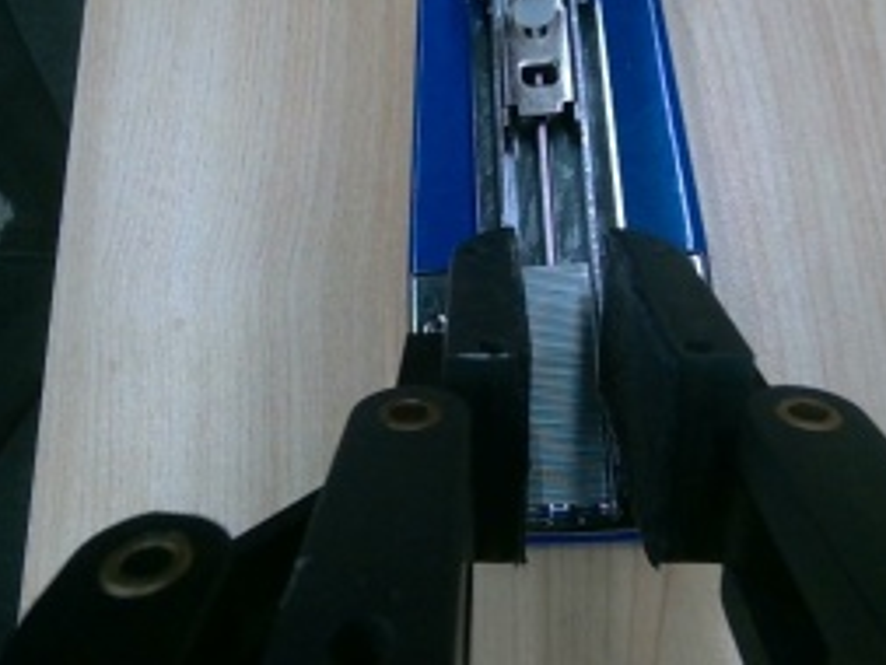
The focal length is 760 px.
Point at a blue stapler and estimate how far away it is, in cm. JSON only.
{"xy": [551, 145], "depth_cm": 13.1}
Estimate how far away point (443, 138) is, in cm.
15.1
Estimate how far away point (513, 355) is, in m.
0.076
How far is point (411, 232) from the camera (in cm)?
14.9
